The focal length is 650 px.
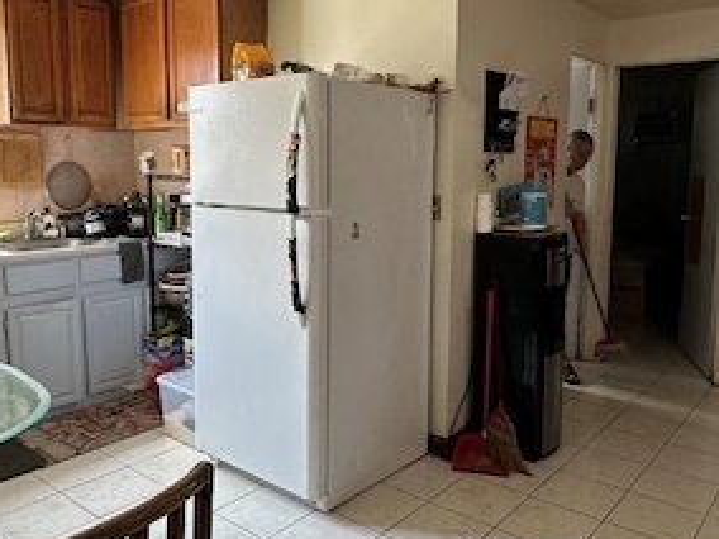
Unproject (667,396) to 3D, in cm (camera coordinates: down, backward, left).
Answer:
(76, -395, -189)

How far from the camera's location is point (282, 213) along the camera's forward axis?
2.53 meters

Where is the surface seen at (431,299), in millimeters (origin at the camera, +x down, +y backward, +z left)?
(136, -3084, -349)

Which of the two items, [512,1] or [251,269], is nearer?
[251,269]

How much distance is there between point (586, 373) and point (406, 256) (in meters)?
2.13

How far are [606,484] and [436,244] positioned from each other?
130cm

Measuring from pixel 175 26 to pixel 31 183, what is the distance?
1.36 m

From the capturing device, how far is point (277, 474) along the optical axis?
2.75m

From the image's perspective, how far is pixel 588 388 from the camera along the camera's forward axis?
4097 mm

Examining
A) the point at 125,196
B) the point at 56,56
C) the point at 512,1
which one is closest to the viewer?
the point at 512,1

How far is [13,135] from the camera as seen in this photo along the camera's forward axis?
3947 millimetres

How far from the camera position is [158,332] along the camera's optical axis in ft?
13.4

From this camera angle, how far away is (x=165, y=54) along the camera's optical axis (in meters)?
3.74

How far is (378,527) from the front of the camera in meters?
2.58

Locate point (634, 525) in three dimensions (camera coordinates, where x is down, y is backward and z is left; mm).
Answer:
(999, -2572, -1086)

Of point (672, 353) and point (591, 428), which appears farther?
point (672, 353)

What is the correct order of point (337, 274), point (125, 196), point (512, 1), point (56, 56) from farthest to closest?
point (125, 196)
point (56, 56)
point (512, 1)
point (337, 274)

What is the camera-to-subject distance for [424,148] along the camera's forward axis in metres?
2.90

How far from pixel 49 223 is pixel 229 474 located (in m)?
2.00

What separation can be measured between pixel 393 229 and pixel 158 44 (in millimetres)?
2008

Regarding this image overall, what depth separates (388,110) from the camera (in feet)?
8.78

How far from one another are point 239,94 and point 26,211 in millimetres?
2159
